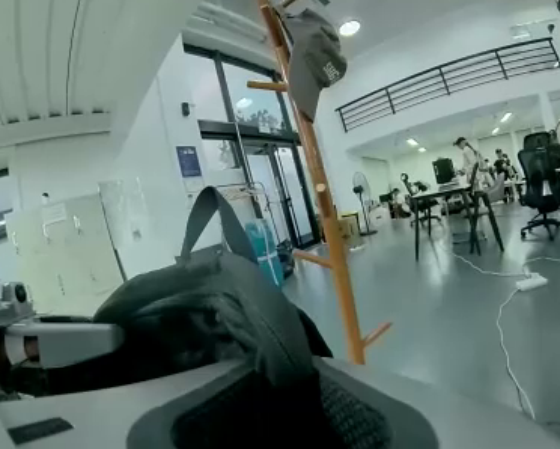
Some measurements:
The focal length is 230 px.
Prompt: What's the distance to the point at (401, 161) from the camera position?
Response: The point at (401, 161) sits about 604.9 cm away.

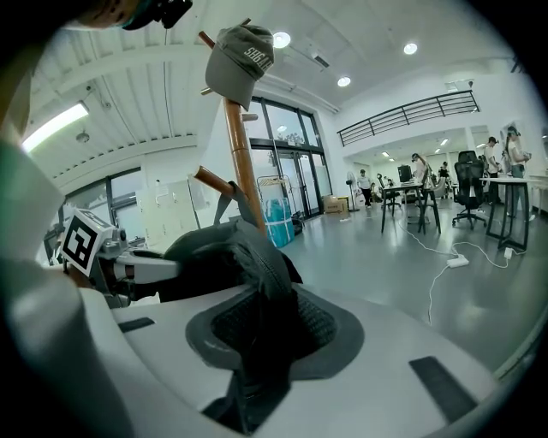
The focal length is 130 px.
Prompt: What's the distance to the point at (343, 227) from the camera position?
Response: The point at (343, 227) sits about 275.2 cm away.

